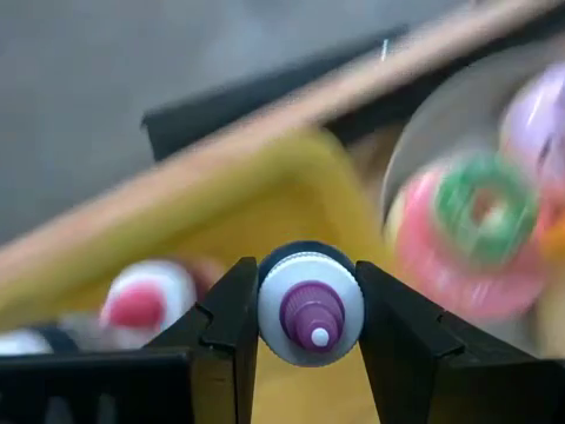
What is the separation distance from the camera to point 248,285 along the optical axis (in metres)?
0.09

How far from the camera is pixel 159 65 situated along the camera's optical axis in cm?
116.1

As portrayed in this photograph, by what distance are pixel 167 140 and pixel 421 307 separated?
58.1cm

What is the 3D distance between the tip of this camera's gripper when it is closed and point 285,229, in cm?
11.5

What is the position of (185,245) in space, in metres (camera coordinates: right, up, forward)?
(-0.057, -0.020, 0.224)

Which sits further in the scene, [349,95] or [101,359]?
[349,95]

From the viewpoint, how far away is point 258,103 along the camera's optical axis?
60.0 centimetres

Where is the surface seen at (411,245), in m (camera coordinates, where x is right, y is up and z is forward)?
(0.064, -0.017, 0.188)

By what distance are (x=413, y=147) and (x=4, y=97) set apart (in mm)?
1382

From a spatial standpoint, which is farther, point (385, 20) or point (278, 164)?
point (385, 20)

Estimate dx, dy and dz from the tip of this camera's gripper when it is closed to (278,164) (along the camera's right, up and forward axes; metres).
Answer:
(-0.012, 0.044, 0.082)

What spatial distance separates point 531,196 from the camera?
0.17 meters

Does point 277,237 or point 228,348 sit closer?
point 228,348

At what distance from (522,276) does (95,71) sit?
1290 millimetres

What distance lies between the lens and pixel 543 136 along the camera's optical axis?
0.19m

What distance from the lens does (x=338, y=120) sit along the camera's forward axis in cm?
22.4

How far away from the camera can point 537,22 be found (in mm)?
229

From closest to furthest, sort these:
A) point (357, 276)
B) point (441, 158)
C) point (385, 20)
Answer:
point (357, 276) < point (441, 158) < point (385, 20)

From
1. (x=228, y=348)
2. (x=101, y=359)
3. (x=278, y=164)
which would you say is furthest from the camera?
(x=278, y=164)

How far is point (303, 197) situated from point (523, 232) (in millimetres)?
112

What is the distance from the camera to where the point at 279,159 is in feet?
0.61

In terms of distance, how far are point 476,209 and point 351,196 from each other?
58 millimetres

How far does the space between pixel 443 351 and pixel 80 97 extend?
1.33 metres

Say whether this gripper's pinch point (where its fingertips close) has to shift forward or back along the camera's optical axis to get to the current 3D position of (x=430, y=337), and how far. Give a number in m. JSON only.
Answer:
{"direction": "back", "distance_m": 0.045}

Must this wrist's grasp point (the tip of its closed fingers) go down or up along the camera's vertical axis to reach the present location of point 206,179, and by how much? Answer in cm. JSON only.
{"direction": "up", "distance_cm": 3.4}

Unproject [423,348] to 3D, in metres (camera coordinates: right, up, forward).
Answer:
(0.024, -0.023, 0.064)

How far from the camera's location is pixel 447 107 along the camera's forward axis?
212mm
